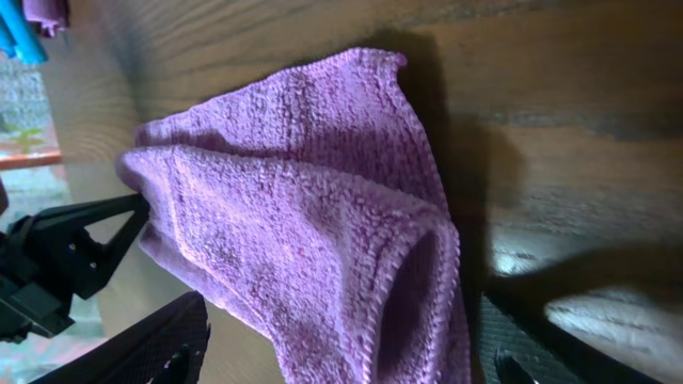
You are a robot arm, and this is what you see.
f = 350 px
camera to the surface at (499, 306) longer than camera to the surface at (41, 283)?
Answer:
No
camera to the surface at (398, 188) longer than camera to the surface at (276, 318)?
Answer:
No
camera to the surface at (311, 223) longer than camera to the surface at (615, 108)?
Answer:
Yes
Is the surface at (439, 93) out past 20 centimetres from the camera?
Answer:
No
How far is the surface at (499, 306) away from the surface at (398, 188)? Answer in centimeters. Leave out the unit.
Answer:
4.2
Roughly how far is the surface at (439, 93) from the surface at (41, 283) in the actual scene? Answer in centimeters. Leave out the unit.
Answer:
29.2
